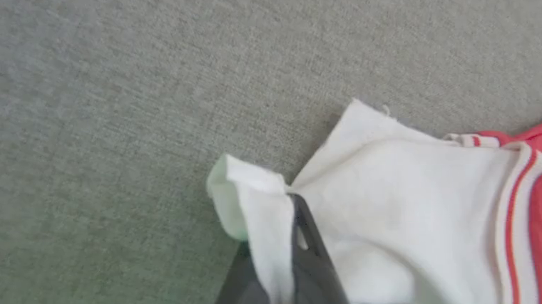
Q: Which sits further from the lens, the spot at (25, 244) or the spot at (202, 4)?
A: The spot at (202, 4)
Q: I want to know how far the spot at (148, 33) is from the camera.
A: Roughly 4.6 in
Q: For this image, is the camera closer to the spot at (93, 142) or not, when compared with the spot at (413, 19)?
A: Yes
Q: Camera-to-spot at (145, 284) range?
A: Roughly 4.0 in
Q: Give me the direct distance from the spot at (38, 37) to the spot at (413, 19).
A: Roughly 5.9 in
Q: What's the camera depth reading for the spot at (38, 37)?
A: Roughly 4.1 in
